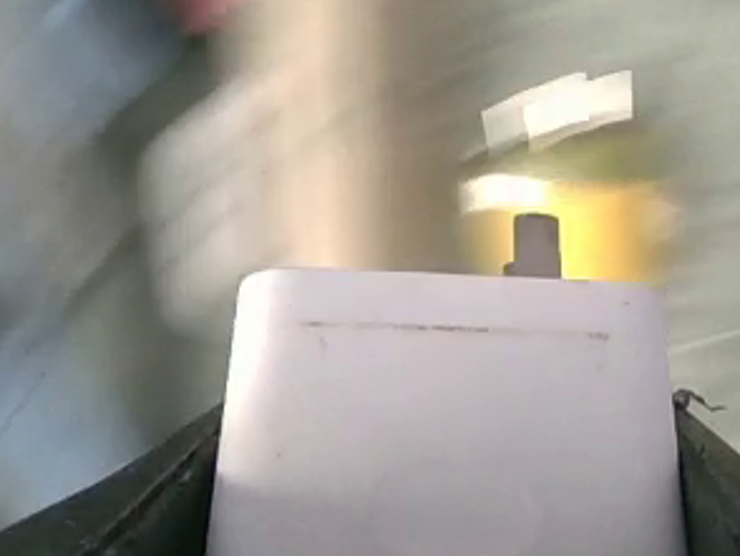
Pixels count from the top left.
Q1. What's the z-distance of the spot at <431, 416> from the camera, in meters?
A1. about 0.111 m

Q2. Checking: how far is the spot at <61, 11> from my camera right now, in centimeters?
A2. about 37.5 cm

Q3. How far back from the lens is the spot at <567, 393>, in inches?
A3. about 4.4 in

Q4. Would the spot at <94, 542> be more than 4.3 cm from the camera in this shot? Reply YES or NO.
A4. YES

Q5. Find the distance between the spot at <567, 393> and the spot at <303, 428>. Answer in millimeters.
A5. about 30 mm

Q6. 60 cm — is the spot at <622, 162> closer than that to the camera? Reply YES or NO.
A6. YES

